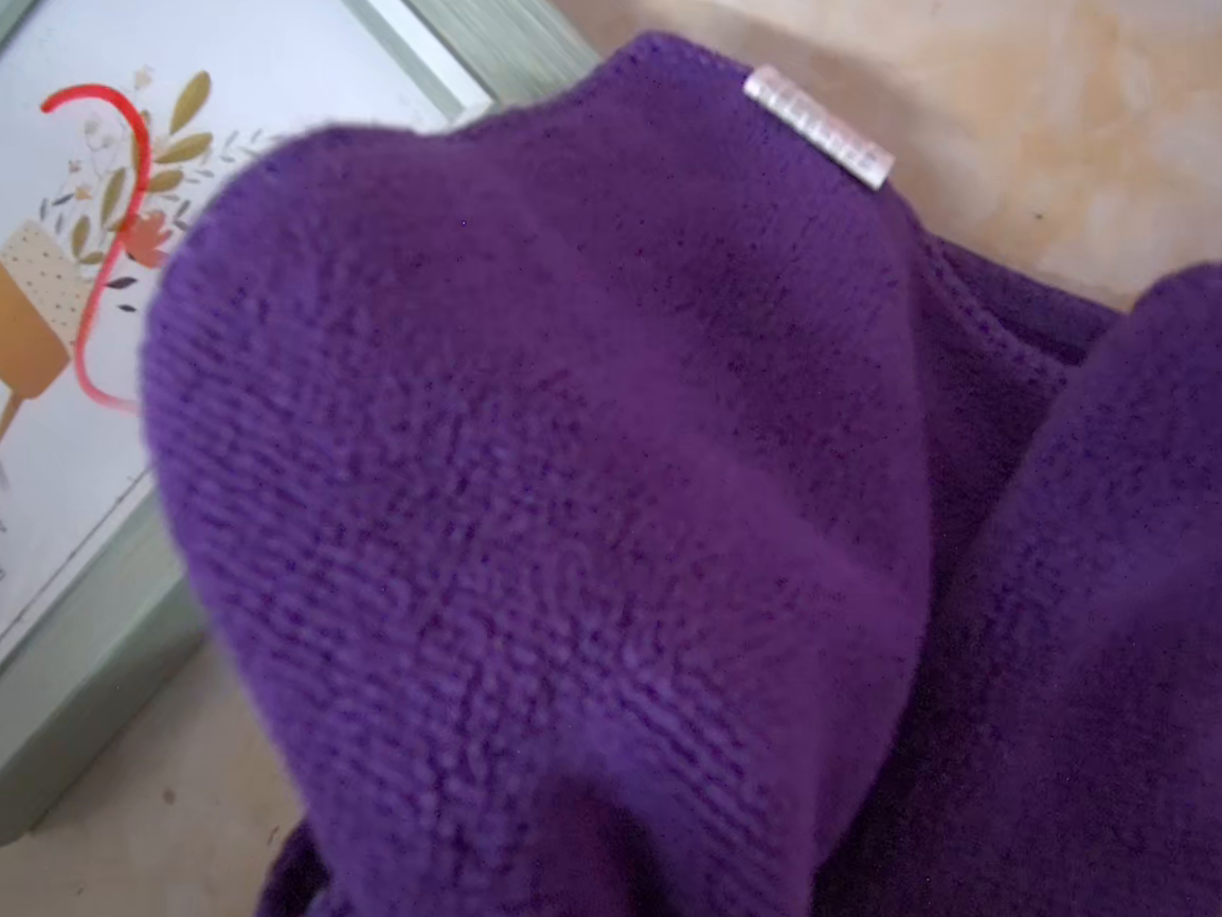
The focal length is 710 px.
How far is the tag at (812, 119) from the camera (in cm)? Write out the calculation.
Real size ~ 2.6 cm
Edge pixels: (751, 74), (887, 175)
Size in pixels = sqrt((887 - 751)**2 + (175 - 74)**2) = 169 px
Distance from the camera = focal length * real size / size in pixels = 710 * 2.6 / 169 = 10.9 cm
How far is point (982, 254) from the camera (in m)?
0.126
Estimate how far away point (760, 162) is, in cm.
10.3
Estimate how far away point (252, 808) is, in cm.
14.8
